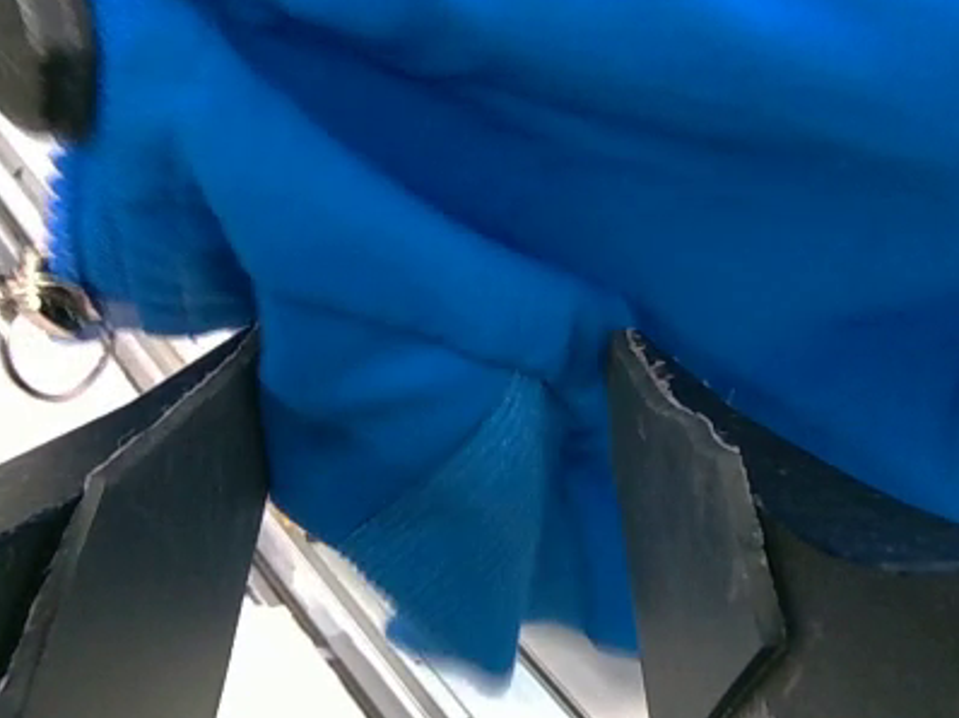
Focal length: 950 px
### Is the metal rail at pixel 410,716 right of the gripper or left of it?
Left

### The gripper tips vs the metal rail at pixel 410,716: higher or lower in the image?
Higher

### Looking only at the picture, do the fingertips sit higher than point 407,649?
Yes

